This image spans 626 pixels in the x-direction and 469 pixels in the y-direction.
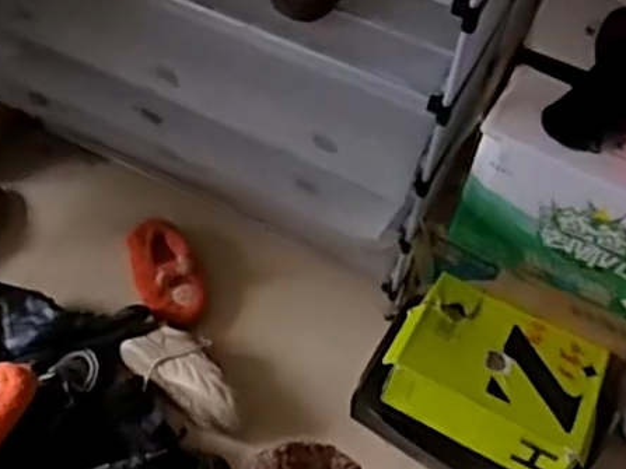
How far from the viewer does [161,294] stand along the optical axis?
5.181ft

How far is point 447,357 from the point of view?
130.9 cm

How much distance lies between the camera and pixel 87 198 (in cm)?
175.3

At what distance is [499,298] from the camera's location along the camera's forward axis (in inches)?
54.11

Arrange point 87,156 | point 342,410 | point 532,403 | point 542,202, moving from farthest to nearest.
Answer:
1. point 87,156
2. point 342,410
3. point 532,403
4. point 542,202

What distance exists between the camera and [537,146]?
3.493ft

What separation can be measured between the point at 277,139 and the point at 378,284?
0.452m

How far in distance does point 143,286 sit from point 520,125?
82.4 centimetres

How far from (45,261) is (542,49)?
104.3 cm

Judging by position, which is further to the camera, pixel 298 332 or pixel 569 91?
pixel 298 332

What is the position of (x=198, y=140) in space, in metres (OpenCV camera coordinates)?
(-0.176, -0.144, 1.276)

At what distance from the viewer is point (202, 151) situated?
1290mm

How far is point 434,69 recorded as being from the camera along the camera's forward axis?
111.9cm

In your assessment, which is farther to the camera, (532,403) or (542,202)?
(532,403)

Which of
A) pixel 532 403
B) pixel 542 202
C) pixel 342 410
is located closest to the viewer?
pixel 542 202

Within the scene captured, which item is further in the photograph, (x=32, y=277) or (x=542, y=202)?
(x=32, y=277)

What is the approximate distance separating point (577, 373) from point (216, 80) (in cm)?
71.4

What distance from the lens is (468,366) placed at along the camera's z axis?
1.313 meters

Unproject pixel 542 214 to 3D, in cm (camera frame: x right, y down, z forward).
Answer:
(31.1, -2.7, 115.1)

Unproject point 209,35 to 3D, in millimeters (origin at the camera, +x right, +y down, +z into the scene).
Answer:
(-150, -288, 1198)

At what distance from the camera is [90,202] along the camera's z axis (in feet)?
5.739

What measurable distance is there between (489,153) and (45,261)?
0.968m

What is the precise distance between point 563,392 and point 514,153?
413 mm
